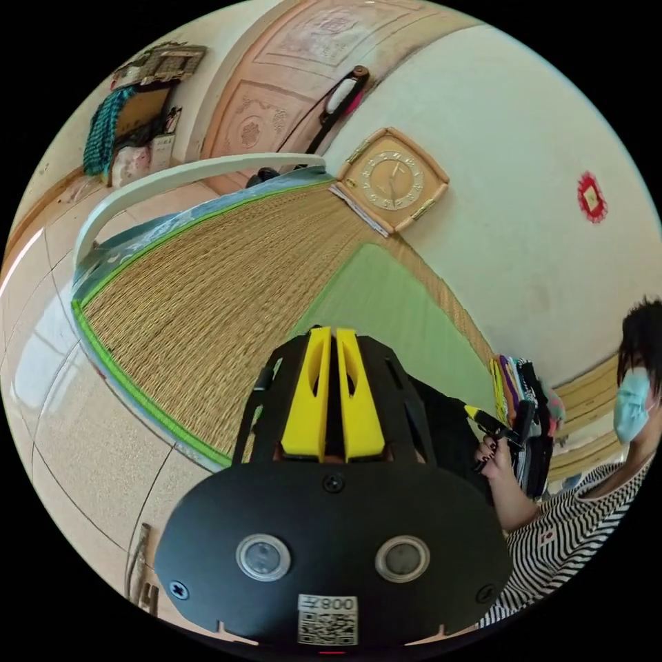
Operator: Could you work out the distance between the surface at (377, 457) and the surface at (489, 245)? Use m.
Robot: 1.11 m
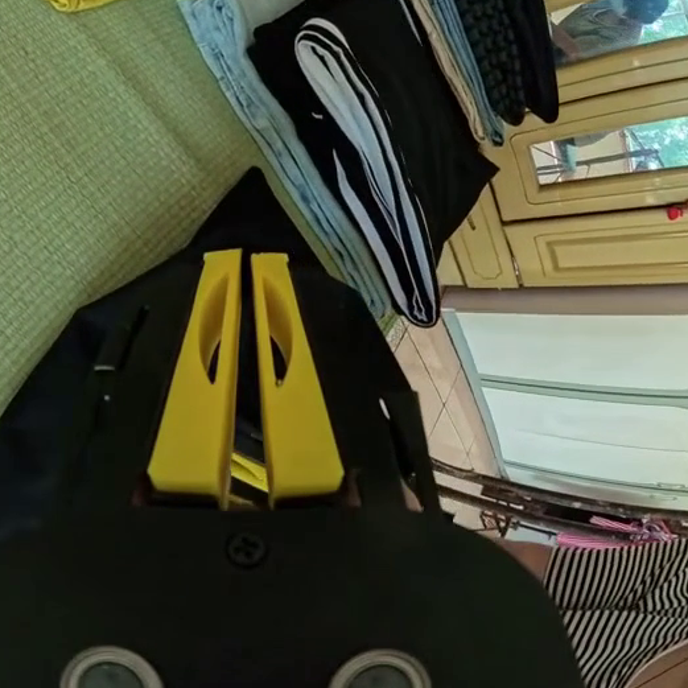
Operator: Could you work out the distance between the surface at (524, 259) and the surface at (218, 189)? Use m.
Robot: 1.38 m
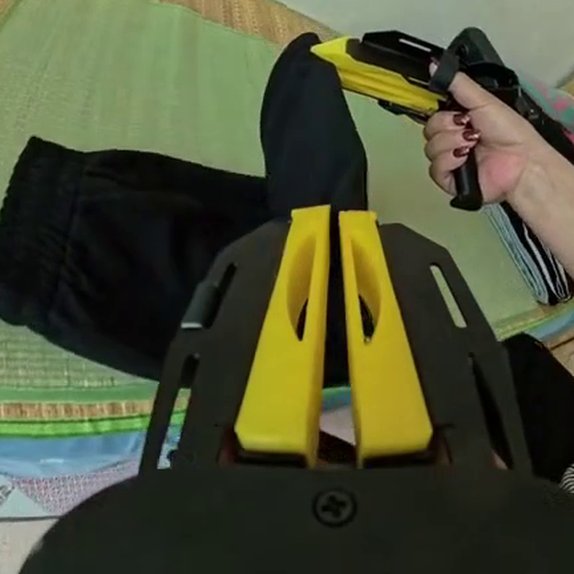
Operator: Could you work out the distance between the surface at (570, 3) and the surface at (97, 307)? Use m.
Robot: 1.82 m
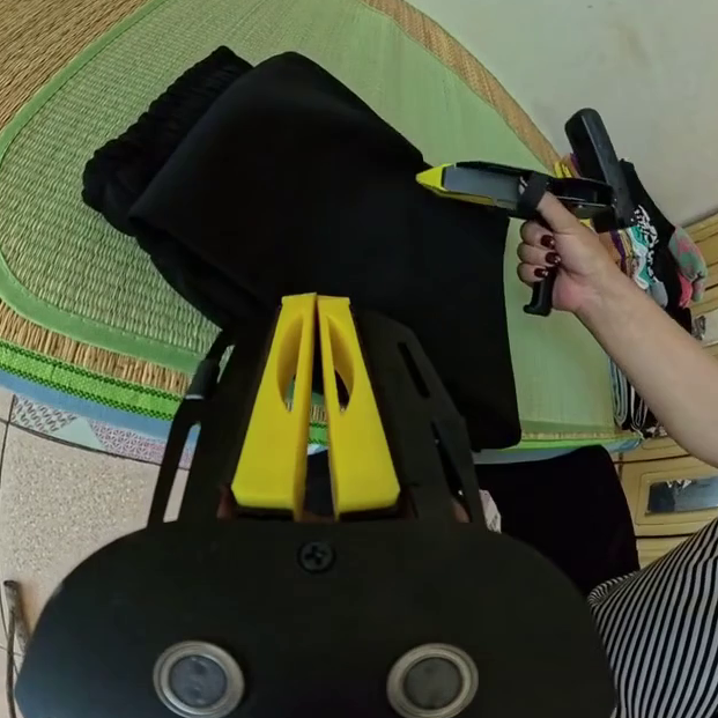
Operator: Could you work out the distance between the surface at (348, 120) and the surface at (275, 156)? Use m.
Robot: 0.09 m
